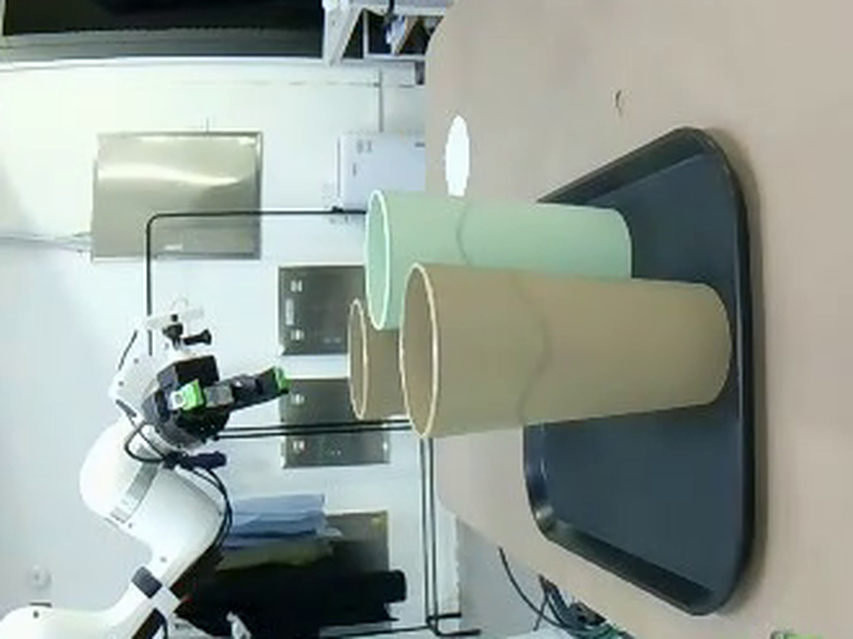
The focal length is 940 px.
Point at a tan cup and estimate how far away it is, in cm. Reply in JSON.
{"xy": [506, 349], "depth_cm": 42.4}
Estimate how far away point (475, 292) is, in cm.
42.5
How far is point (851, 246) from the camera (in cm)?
37.4
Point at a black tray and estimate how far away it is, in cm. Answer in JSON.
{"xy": [645, 493], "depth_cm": 56.6}
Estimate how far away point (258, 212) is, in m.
4.21
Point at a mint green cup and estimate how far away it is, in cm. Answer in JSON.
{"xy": [416, 228], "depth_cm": 53.1}
